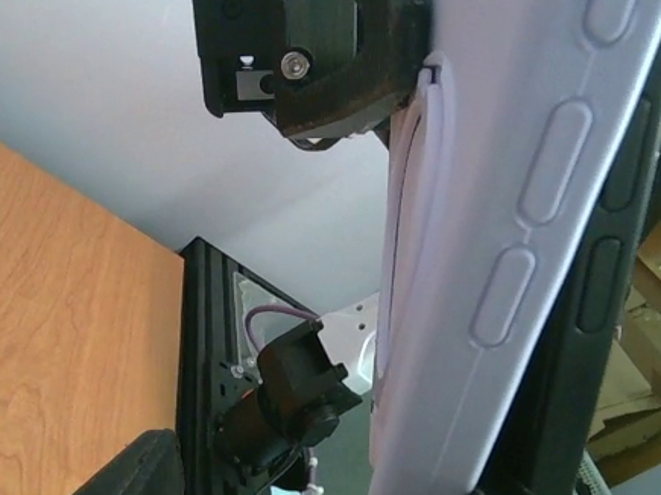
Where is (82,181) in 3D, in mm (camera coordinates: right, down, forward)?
(-305, -82, 713)

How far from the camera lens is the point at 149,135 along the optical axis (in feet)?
2.285

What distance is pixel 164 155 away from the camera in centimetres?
71.6

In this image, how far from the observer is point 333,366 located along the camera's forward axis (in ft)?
1.613

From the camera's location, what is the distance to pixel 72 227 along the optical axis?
610mm

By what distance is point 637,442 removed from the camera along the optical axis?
3.134 metres

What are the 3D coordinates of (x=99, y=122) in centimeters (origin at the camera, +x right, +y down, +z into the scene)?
(-26.9, -14.6, 67.6)

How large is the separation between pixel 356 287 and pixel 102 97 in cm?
44.6

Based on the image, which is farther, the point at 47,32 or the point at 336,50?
the point at 47,32

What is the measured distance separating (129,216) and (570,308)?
2.445 feet

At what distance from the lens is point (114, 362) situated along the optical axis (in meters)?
0.529

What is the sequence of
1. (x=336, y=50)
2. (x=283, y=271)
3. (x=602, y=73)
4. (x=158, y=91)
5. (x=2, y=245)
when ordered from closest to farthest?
(x=602, y=73) < (x=336, y=50) < (x=2, y=245) < (x=158, y=91) < (x=283, y=271)

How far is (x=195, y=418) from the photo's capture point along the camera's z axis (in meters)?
0.549

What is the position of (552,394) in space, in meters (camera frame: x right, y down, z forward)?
(0.026, 0.017, 0.071)

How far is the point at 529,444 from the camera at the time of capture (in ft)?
0.244

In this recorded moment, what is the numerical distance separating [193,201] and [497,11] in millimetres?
727

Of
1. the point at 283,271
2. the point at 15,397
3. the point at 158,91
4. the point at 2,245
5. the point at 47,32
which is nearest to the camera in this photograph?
the point at 15,397

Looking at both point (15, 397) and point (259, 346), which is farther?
point (259, 346)

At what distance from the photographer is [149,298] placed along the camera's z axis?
24.88 inches

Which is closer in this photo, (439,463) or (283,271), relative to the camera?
(439,463)

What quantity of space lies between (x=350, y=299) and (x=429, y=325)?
2.783ft

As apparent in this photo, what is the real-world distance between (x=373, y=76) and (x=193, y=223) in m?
0.702

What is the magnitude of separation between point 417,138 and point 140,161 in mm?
677
